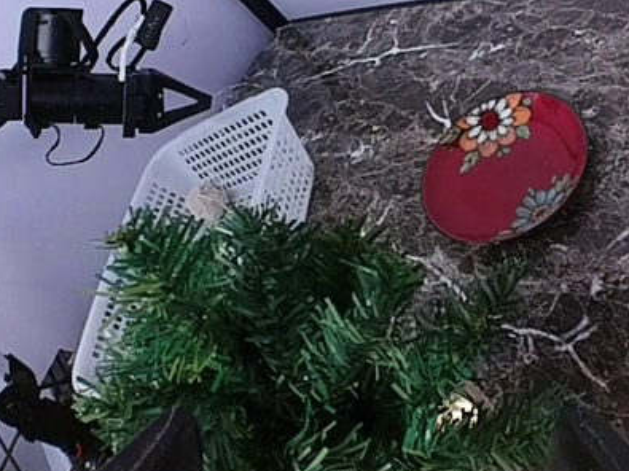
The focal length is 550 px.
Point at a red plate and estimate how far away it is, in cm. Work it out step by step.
Pixel: (510, 163)
Endpoints: (441, 231), (568, 105)
Size in pixels = sqrt((568 - 441)^2 + (231 - 105)^2) = 179 px
Real size: about 15.4 cm
Distance = focal length * real size / size in pixels = 550 * 15.4 / 179 = 47.3 cm
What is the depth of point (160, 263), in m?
0.160
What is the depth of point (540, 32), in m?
0.553
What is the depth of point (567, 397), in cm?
32.8
